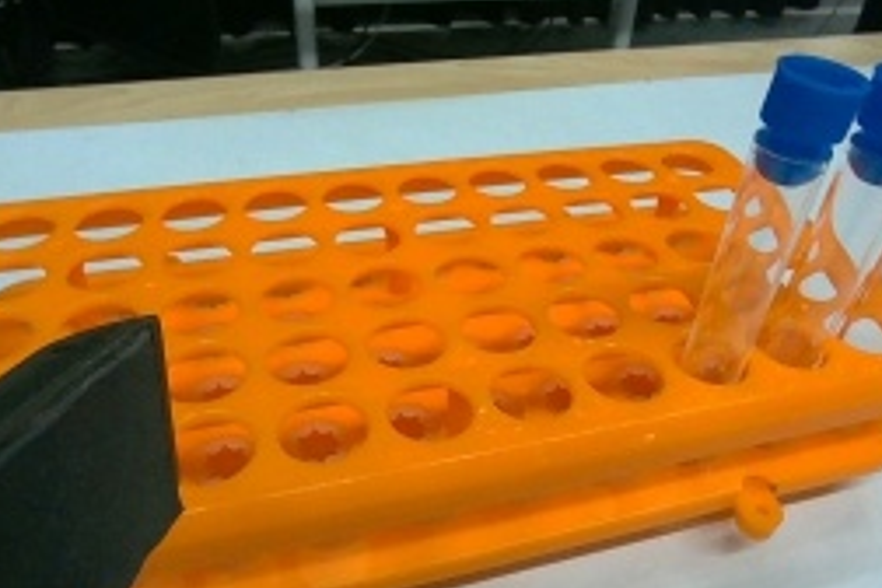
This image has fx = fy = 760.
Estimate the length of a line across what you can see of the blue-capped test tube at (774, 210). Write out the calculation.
True size ≈ 7.2 cm
Edge pixels: (714, 379), (828, 59)
Size in pixels = √((828 - 714)² + (379 - 59)²) = 340 px
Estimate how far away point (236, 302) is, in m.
0.187
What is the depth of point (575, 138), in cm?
37.2
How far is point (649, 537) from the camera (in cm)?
19.7
